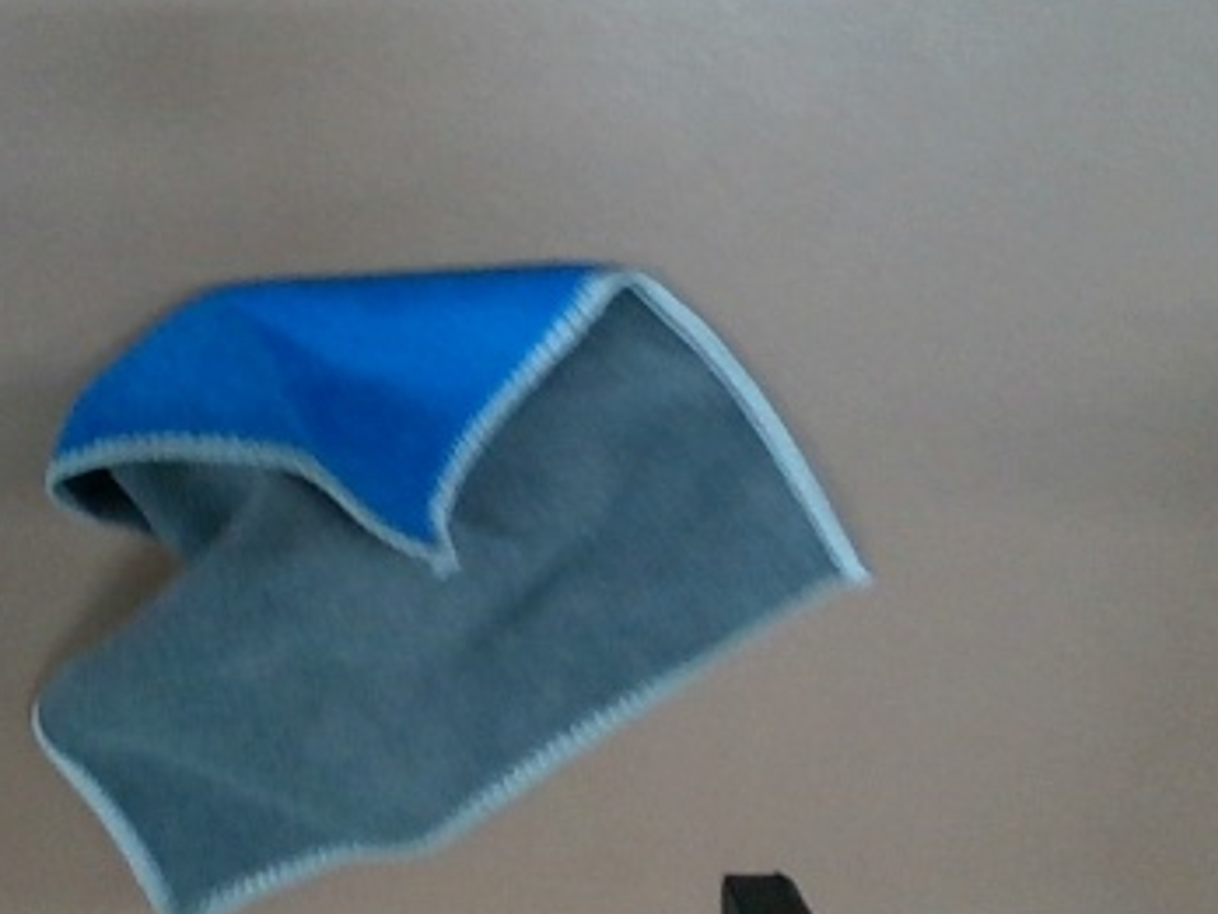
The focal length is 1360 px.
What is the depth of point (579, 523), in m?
0.364
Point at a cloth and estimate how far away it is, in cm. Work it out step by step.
Position in the image: (474, 506)
Endpoints: (44, 745), (704, 328)
Apparent size = √((704 − 44)² + (745 − 328)²) = 781 px
True size ≈ 22.0 cm
Distance from the camera = focal length × true size / apparent size = 1360 × 22.0 / 781 = 38.3 cm
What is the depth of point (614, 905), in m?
0.412
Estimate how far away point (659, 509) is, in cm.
36.6
